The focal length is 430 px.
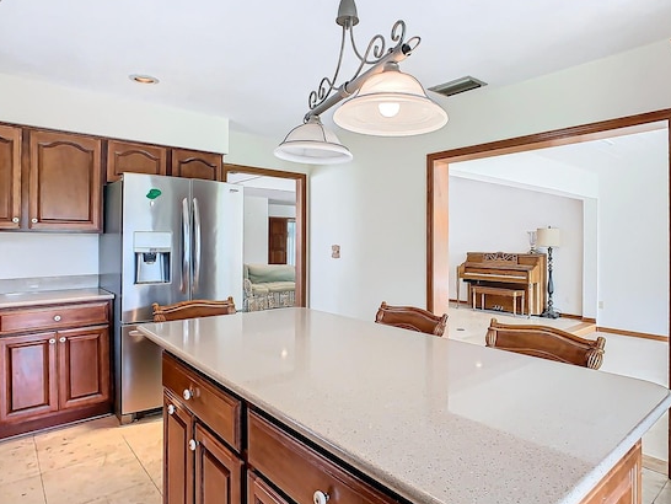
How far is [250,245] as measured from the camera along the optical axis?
9581 mm

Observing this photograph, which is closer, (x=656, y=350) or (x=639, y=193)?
(x=656, y=350)

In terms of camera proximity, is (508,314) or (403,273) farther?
(508,314)

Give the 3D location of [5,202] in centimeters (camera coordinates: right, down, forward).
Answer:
(-218, -33, 288)

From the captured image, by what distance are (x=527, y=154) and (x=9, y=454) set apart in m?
5.74

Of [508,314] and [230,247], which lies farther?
[508,314]

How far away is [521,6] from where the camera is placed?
1.98 m

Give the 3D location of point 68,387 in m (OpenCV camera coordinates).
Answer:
(-1.83, 0.93, 2.94)

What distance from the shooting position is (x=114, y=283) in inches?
123

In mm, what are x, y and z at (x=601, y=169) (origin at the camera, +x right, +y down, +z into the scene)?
(3933, -1221, 6270)

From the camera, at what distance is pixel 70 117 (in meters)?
3.11

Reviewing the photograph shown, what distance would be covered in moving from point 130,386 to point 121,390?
0.06 meters

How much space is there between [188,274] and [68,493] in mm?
1541

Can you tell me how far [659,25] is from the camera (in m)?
2.13

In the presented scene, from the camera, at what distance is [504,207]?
8.62 metres

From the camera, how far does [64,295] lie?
9.96 feet

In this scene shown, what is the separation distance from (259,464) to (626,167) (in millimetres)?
6900

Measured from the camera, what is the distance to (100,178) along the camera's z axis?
3.26m

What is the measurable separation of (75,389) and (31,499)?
0.91 meters

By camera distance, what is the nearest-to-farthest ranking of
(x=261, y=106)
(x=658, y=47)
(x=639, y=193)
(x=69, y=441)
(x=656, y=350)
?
1. (x=658, y=47)
2. (x=69, y=441)
3. (x=261, y=106)
4. (x=656, y=350)
5. (x=639, y=193)

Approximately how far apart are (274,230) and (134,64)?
8.71 m

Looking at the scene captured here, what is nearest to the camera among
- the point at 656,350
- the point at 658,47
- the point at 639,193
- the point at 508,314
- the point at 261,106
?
the point at 658,47

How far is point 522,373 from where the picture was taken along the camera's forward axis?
50.6 inches
